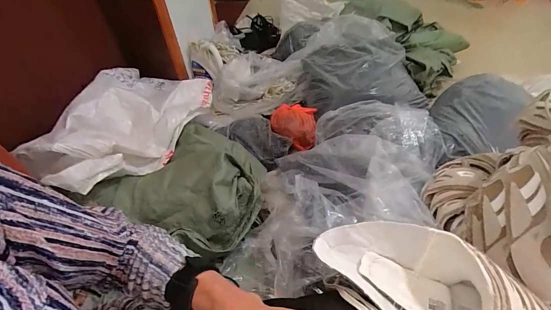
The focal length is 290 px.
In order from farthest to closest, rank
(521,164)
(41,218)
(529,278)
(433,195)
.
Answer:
(433,195)
(521,164)
(529,278)
(41,218)

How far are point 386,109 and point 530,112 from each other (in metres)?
0.421

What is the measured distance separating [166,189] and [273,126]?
435 millimetres

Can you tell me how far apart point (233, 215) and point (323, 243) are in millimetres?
321

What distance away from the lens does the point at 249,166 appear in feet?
3.228

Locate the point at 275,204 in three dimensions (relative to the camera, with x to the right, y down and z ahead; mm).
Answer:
(1, 146, 837)

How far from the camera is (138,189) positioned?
2.645 ft

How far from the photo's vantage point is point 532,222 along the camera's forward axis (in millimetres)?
413

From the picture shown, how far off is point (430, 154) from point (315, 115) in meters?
0.426

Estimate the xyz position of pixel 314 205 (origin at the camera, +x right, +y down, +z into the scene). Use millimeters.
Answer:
(93, 121, 689)

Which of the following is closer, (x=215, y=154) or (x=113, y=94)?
(x=215, y=154)

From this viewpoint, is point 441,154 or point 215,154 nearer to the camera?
point 215,154

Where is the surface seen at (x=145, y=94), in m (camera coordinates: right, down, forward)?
(-0.508, -0.237, 1.114)

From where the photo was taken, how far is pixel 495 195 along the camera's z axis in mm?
476

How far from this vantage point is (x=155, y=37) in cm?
123.2

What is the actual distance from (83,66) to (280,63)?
2.699 ft

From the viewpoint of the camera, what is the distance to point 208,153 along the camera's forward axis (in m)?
0.830

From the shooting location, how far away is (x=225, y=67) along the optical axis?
1350 mm

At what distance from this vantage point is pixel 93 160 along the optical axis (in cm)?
72.5

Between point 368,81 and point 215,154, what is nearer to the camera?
point 215,154

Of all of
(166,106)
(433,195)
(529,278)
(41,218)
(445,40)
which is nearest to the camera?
(41,218)

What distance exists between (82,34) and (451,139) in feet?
3.980

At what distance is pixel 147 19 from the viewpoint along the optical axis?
117.9 centimetres
